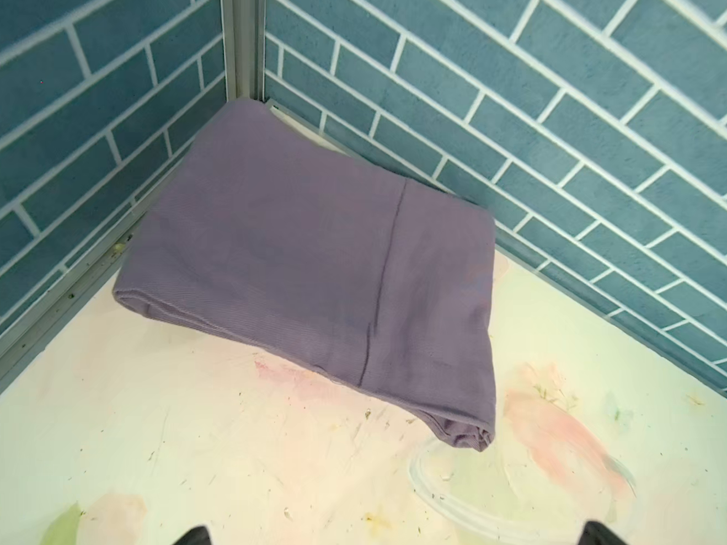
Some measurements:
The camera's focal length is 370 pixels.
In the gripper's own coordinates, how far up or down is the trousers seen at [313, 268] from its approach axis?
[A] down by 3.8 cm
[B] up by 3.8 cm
[A] down by 3.8 cm
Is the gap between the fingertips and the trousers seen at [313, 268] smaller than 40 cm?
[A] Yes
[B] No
[A] Yes
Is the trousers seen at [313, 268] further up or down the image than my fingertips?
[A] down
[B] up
[B] up
